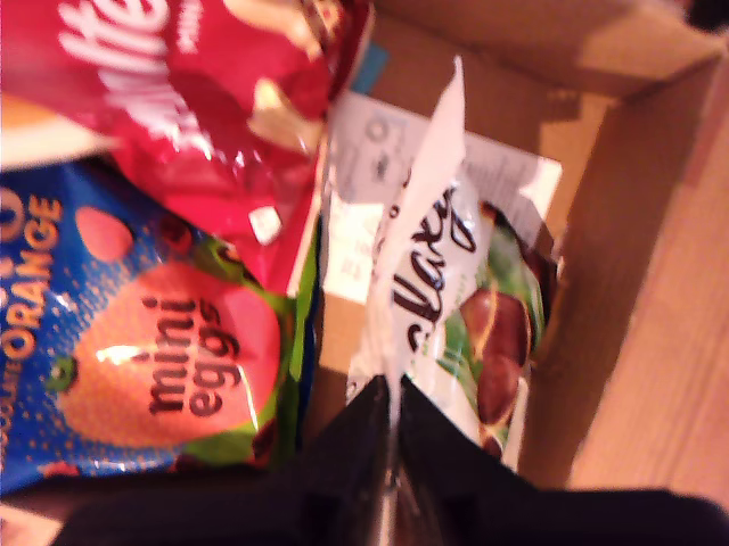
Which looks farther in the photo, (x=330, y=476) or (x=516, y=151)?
(x=516, y=151)

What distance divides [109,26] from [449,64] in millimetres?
128

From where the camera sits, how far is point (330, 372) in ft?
0.70

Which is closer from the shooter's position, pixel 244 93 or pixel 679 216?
pixel 244 93

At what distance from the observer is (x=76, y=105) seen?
0.436 ft

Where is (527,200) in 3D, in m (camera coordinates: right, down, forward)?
(0.065, -0.033, 0.215)

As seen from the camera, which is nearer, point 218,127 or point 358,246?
point 218,127

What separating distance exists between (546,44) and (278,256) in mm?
126

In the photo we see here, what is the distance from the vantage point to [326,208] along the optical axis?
8.24 inches

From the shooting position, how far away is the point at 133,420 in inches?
6.59

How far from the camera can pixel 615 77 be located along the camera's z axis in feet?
0.65

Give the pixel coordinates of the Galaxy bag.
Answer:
[439, 308]

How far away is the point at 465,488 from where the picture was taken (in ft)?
0.26

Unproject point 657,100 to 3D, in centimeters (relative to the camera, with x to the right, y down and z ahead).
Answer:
(10.3, -6.5, 18.7)

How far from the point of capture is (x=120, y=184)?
0.17m

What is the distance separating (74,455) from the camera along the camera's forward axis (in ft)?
0.52

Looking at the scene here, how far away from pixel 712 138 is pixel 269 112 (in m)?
0.19
